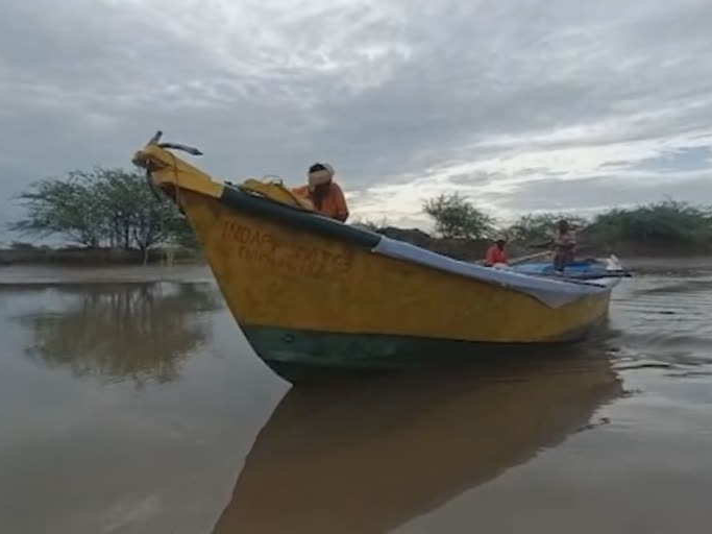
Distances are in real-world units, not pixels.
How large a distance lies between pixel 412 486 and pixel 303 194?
9.20 ft

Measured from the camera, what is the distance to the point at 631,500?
2.74 metres

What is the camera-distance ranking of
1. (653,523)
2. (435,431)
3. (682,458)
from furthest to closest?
1. (435,431)
2. (682,458)
3. (653,523)

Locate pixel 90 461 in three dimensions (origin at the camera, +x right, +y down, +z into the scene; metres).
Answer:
(-1.40, 1.02, 3.41)

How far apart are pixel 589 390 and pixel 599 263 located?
636cm

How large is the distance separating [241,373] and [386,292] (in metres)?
1.80

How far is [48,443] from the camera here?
3708 mm

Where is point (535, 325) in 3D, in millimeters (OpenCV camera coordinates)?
(1661, 546, 5955)

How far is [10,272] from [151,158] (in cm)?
2248

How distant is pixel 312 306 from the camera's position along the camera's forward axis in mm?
4558

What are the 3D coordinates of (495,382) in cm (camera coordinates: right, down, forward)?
(110, 90, 505)

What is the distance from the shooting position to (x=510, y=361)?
229 inches

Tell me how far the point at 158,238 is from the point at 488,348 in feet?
78.3

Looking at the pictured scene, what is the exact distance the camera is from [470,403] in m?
4.43

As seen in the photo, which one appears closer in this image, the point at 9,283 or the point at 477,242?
the point at 9,283

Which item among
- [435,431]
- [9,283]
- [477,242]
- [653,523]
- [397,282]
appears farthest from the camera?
[477,242]

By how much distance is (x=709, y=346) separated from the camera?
6245mm

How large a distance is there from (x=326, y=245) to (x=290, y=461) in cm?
156

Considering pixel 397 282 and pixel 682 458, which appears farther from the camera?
pixel 397 282

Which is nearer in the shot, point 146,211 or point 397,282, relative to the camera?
point 397,282

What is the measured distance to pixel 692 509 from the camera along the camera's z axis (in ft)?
8.62

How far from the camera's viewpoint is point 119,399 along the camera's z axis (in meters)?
4.76

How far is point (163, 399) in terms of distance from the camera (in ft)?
15.5
